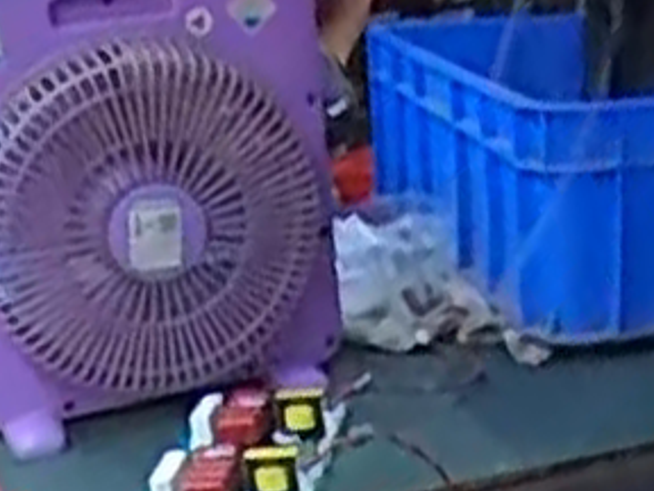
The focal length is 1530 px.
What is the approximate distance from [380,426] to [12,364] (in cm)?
28.7

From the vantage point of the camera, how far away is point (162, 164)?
108.4 cm

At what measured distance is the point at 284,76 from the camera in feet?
3.81

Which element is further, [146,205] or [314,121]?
[314,121]

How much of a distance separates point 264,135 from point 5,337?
0.792 ft

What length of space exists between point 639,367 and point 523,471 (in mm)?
198

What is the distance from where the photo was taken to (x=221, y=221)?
3.656 ft

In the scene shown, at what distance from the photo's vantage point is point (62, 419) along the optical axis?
113.0 centimetres

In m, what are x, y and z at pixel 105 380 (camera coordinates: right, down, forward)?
(-0.162, 0.099, 1.120)

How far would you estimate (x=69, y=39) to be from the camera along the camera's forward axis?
1073 mm

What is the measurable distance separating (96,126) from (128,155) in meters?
0.03

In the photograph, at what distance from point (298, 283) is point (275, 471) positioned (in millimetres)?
219

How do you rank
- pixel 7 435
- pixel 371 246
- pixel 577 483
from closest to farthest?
pixel 577 483, pixel 7 435, pixel 371 246

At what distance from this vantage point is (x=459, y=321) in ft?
4.08

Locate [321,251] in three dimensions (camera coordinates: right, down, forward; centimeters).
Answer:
(-0.4, 0.4, 118.0)

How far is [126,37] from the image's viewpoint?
109.3 centimetres

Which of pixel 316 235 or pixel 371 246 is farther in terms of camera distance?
pixel 371 246

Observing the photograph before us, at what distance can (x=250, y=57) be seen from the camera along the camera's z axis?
1.15 metres

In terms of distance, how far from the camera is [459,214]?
4.435ft

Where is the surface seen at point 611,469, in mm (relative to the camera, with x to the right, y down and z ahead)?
(193, 151, 1028)

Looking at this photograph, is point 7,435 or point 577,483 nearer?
point 577,483

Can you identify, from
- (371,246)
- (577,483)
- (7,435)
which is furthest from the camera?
(371,246)

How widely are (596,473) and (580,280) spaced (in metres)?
0.20
